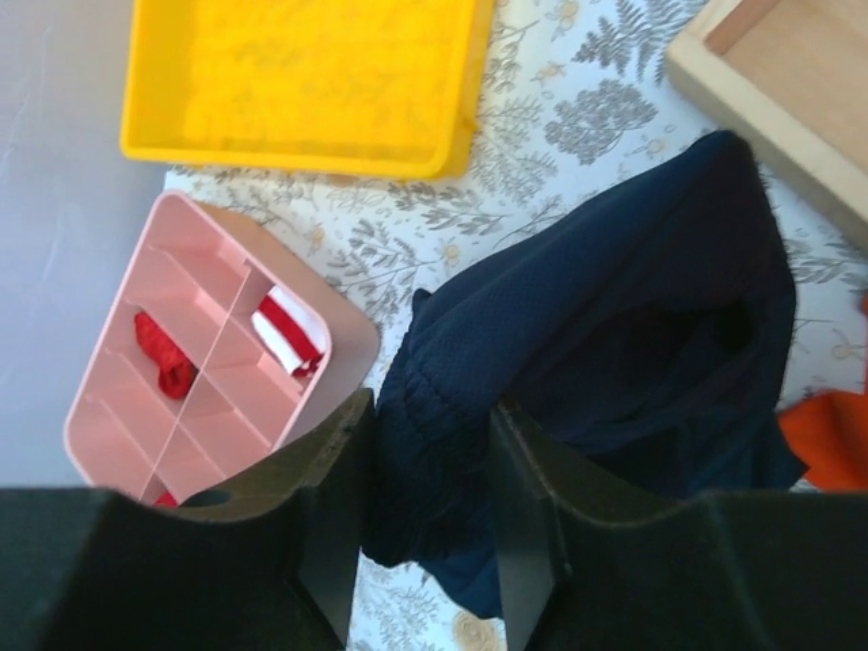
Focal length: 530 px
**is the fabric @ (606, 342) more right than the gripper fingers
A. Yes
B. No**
A

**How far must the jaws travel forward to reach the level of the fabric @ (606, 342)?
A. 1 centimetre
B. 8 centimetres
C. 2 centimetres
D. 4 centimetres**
D

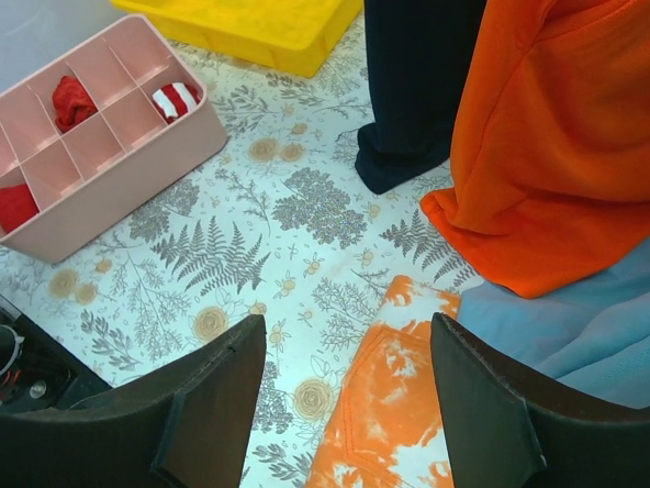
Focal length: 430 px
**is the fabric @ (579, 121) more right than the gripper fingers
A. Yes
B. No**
A

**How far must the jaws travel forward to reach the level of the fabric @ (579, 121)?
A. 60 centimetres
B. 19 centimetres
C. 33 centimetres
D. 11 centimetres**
B

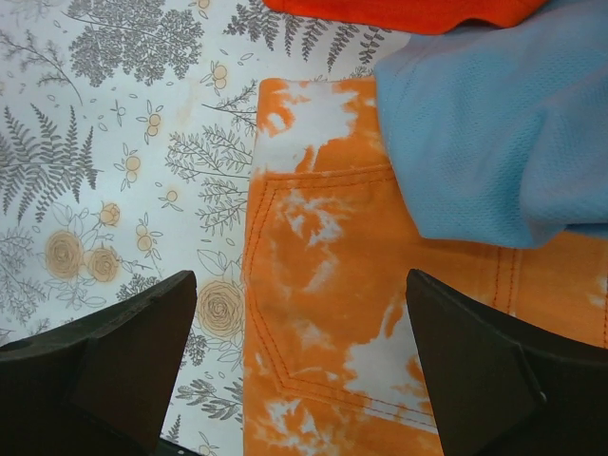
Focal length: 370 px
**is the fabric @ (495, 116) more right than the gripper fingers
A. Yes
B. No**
A

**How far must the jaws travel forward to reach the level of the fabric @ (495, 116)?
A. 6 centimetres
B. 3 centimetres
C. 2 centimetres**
A

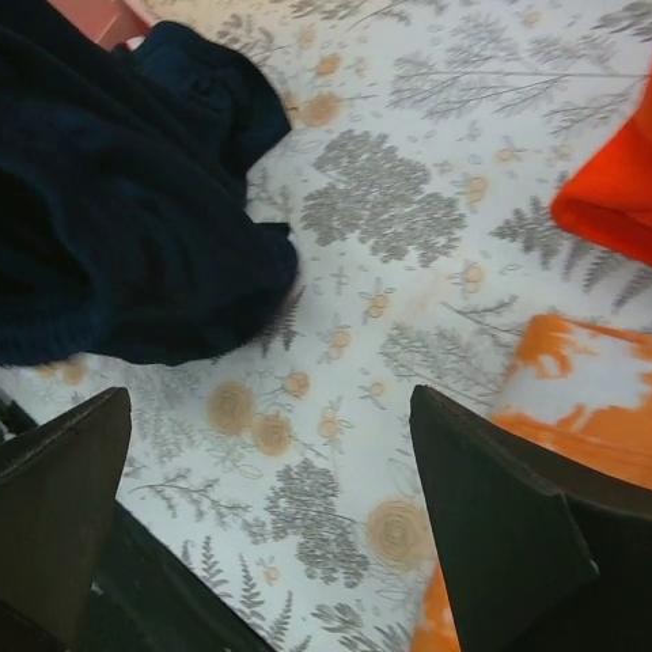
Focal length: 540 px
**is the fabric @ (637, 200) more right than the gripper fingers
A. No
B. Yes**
B

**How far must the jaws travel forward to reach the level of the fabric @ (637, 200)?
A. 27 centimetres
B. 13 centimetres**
B

